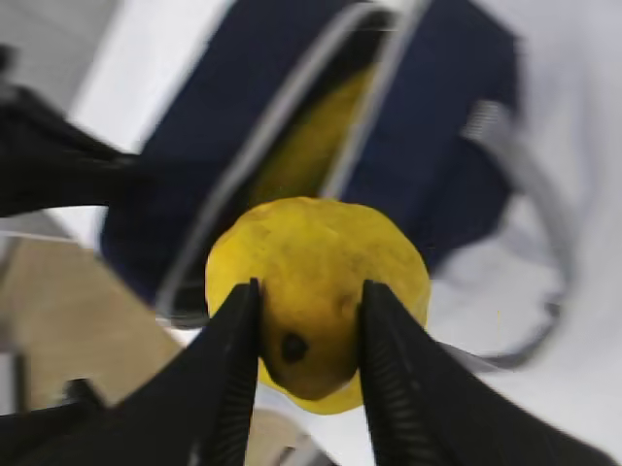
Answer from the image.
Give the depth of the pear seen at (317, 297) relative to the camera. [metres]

0.117 metres

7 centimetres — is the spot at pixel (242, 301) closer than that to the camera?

no

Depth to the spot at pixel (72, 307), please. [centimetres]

167.7 centimetres

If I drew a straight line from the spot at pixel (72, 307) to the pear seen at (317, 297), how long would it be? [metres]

1.797 metres

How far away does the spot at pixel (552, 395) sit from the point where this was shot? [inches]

13.0 inches

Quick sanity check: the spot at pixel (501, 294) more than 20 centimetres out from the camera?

yes

